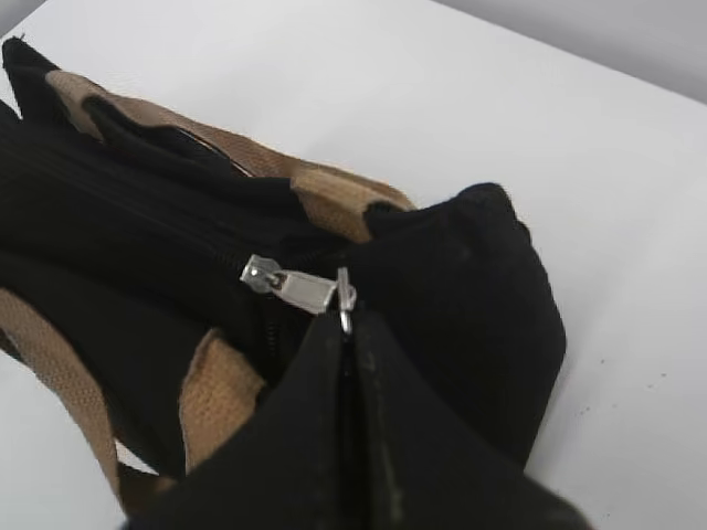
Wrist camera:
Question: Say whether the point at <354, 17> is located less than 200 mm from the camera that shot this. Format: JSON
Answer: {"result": false}

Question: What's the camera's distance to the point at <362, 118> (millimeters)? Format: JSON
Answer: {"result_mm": 409}

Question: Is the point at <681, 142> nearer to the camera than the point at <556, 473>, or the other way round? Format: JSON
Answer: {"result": "point at <556, 473>"}

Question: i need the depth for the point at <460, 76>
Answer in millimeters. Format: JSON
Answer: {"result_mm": 403}

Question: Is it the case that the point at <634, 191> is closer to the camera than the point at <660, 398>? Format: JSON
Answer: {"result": false}

